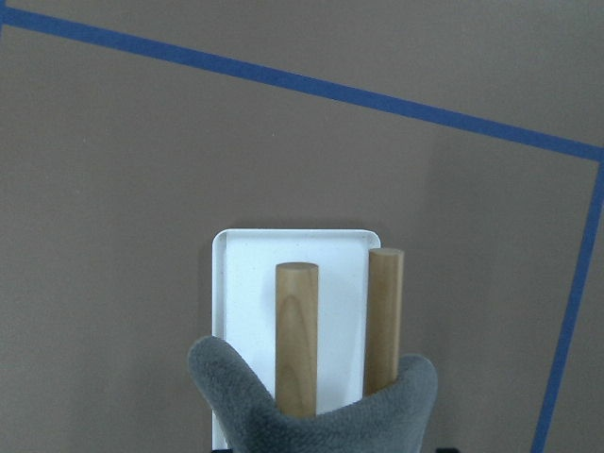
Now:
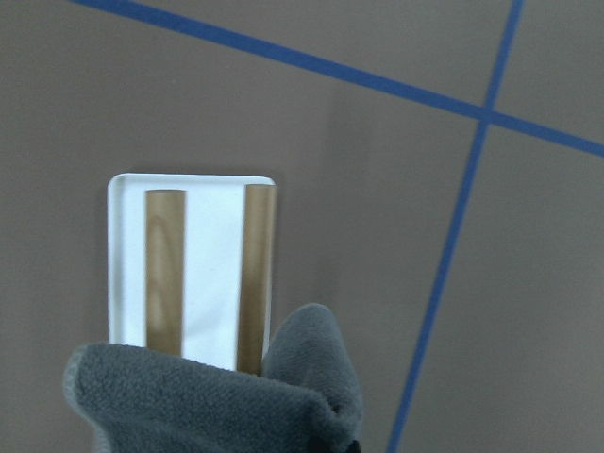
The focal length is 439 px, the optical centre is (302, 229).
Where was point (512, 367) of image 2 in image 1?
out of view
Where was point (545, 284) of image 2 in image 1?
out of view
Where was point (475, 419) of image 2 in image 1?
out of view
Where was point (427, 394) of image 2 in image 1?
out of view
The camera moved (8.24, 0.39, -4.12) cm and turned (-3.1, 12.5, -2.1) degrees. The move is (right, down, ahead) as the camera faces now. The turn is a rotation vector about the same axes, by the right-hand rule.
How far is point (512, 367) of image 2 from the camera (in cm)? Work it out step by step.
In image 1: out of view, so can't triangulate
Depth: about 42.2 cm
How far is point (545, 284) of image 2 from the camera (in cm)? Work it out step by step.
In image 1: out of view, so can't triangulate
Depth: about 41.4 cm
